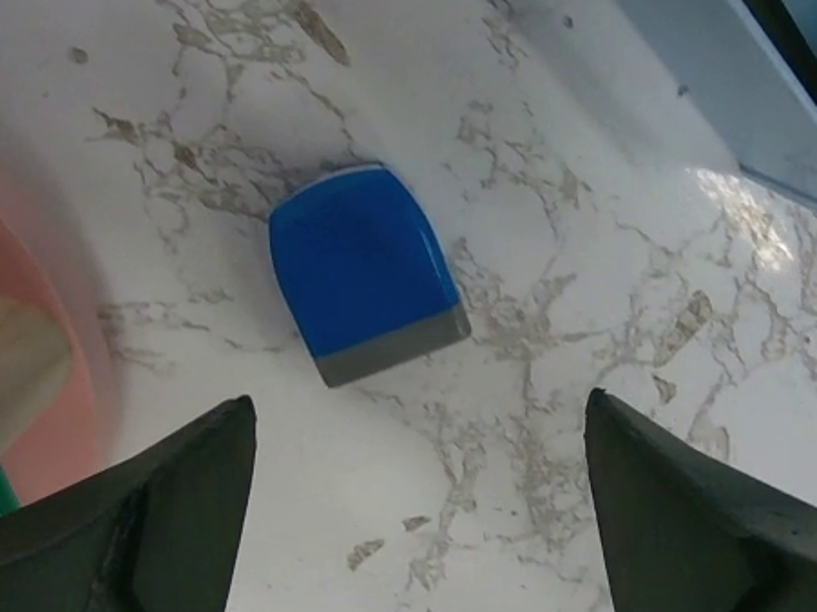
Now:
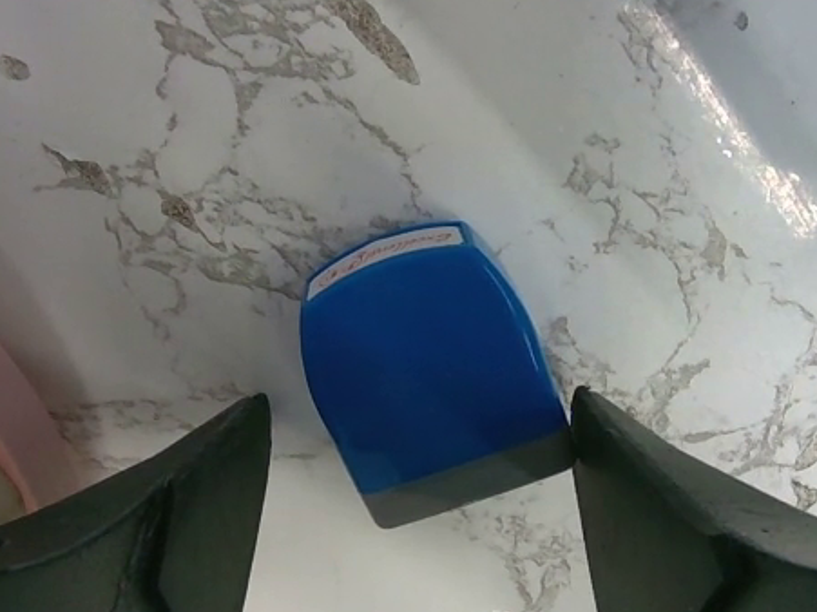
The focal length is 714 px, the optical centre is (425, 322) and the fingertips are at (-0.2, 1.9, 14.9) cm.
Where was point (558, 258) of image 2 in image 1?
[456, 191]
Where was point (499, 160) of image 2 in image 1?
[408, 119]
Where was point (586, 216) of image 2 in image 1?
[473, 160]
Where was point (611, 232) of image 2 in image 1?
[492, 172]
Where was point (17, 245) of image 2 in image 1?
[71, 180]
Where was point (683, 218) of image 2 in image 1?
[543, 162]
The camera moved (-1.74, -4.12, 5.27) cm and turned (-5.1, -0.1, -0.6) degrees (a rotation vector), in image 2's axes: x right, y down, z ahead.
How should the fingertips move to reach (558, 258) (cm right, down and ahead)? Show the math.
Match in image 1: (456, 191)
Lens distortion: small
Without the rotation = (456, 191) rotated by (5.1, 0.1, 0.6) degrees = (460, 124)
Disparity in y = 124 − 258 = -134 px
Pixels from centre = 124 − 322 = -198 px
Depth = (focal length × move down − pixels from centre × move ahead) / disparity = (714 × (-4.12) − (-198) × 5.27) / (-134) = (-2941.68 − (-1043.46)) / (-134) = -1898.22 / (-134) = 14.2 cm
Right of the camera = (x − centre x) × depth / focal length = (558 − 425) × 14.2 / 714 = 2.6 cm
Down from the camera = (y − centre y) × depth / focal length = (258 − 322) × 14.2 / 714 = -1.3 cm
From the fingertips = (right, down, depth) − fingertips = (2.6, -1.3, 14.2) − (-0.2, 1.9, 14.9) = (2.8, -3.2, -0.7) cm
Between the fingers? no
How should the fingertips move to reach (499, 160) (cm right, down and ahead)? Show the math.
Match in image 1: (408, 119)
Lens distortion: small
Without the rotation = (408, 119) rotated by (5.1, 0.1, 0.6) degrees = (411, 48)
Disparity in y = 48 − 160 = -112 px
Pixels from centre = 48 − 322 = -274 px
Depth = (focal length × move down − pixels from centre × move ahead) / disparity = (714 × (-4.12) − (-274) × 5.27) / (-112) = (-2941.68 − (-1443.98)) / (-112) = -1497.7 / (-112) = 13.4 cm
Right of the camera = (x − centre x) × depth / focal length = (499 − 425) × 13.4 / 714 = 1.4 cm
Down from the camera = (y − centre y) × depth / focal length = (160 − 322) × 13.4 / 714 = -3.0 cm
From the fingertips = (right, down, depth) − fingertips = (1.4, -3.0, 13.4) − (-0.2, 1.9, 14.9) = (1.6, -4.9, -1.5) cm
Between the fingers? no
